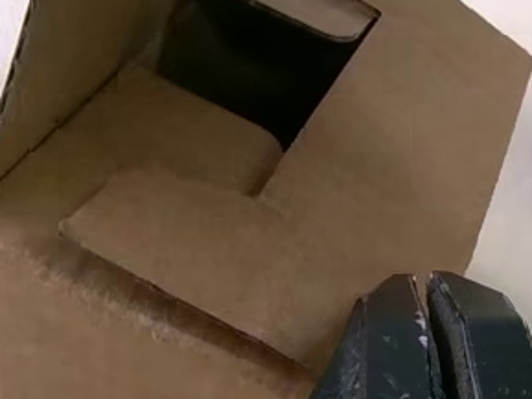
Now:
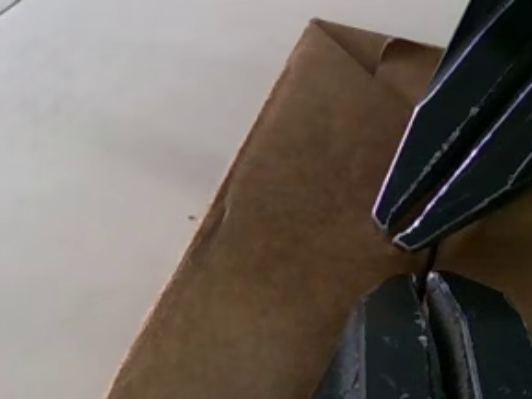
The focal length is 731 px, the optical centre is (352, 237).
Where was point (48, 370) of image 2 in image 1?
out of view
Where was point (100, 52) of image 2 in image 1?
out of view
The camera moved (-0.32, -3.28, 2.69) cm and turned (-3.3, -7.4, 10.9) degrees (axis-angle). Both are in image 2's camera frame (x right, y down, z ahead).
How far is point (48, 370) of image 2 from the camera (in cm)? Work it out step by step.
Same point in image 1: out of view, so can't triangulate
Estimated depth ≈ 15.3 cm
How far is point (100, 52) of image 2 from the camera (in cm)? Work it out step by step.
Same point in image 1: out of view, so can't triangulate
Estimated depth ≈ 21.7 cm
